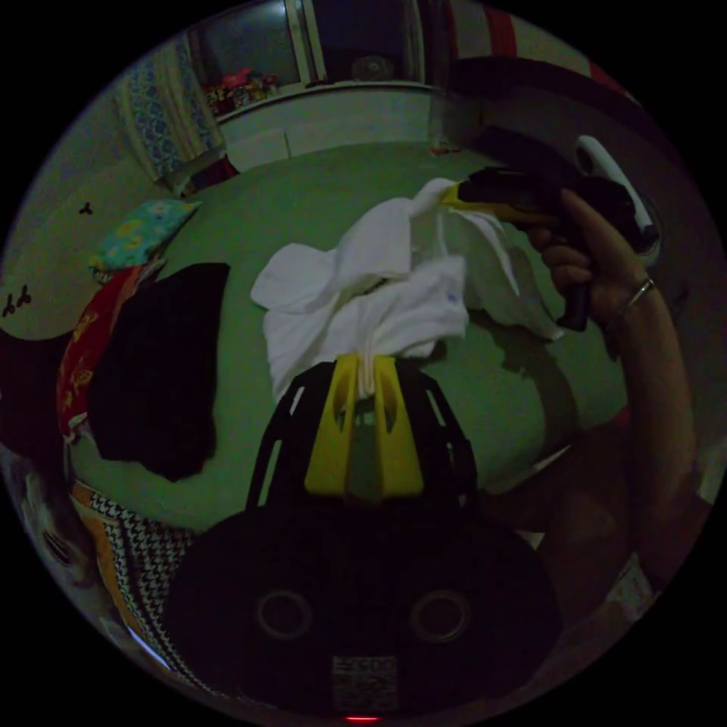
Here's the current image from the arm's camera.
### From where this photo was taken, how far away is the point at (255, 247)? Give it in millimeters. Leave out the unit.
483

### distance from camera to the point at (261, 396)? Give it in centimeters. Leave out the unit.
31.2

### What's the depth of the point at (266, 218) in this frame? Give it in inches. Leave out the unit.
21.8

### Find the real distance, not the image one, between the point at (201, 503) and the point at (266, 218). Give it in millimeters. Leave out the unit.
787

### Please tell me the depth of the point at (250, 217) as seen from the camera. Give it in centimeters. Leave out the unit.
57.7

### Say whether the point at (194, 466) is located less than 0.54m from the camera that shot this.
yes

